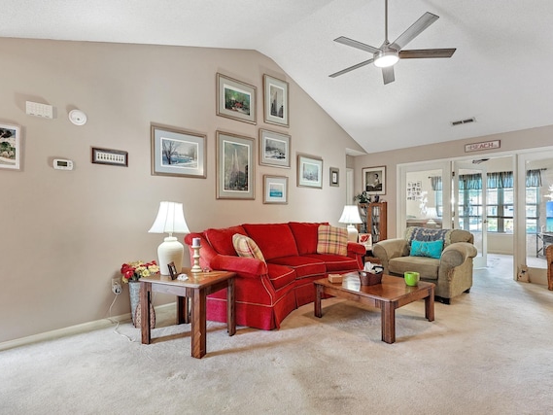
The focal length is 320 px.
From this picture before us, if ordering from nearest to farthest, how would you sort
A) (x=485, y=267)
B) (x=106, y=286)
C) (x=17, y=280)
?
(x=17, y=280) → (x=106, y=286) → (x=485, y=267)

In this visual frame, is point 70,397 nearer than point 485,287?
Yes

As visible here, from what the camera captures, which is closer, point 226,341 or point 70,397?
point 70,397

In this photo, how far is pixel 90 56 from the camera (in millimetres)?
2924

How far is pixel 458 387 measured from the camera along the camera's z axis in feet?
6.52

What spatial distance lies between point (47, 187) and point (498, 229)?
9.24 m

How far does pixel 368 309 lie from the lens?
3.42 m

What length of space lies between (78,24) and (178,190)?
5.67ft

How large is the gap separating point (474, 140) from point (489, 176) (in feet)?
11.3

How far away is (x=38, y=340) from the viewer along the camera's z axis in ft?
8.52

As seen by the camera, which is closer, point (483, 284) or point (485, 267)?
point (483, 284)

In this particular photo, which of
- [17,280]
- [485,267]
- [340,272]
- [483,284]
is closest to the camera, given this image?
[17,280]

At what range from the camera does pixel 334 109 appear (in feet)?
18.1

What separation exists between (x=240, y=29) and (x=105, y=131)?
181 cm

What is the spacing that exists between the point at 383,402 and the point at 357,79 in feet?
13.4

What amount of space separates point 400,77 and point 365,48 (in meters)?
1.73

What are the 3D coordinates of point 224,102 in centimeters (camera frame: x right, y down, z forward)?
(-67, -136, 406)

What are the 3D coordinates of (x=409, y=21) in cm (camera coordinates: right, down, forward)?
(148, -207, 355)

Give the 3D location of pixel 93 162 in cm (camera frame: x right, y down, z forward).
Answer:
(-173, -42, 294)

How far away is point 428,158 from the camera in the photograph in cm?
574

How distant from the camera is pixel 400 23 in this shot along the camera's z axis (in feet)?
11.8

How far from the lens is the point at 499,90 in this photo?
420 cm

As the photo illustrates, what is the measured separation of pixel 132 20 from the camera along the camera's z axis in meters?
2.71
